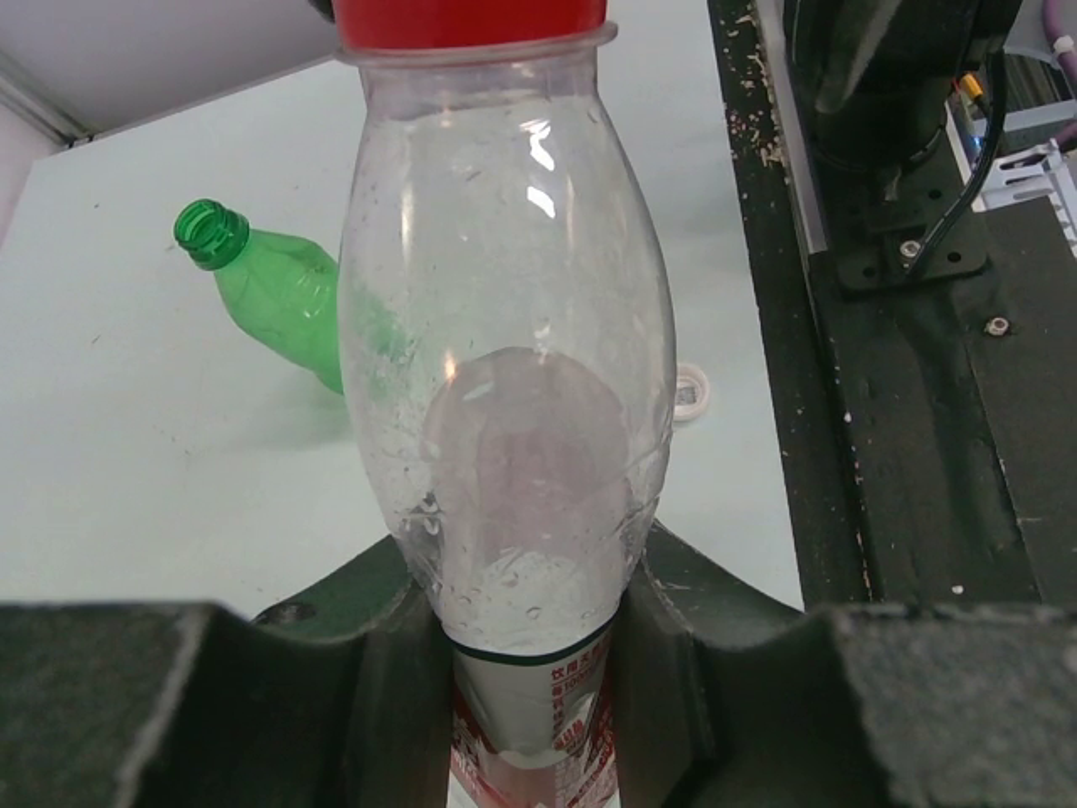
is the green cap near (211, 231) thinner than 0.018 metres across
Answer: No
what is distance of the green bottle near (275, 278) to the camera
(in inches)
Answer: The depth is 12.7 inches.
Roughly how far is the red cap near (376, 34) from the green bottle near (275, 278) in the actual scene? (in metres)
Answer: Looks like 0.278 metres.
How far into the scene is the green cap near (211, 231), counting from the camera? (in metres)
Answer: Looks like 0.302 metres.
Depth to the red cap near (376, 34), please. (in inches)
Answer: It's roughly 2.8 inches from the lens.
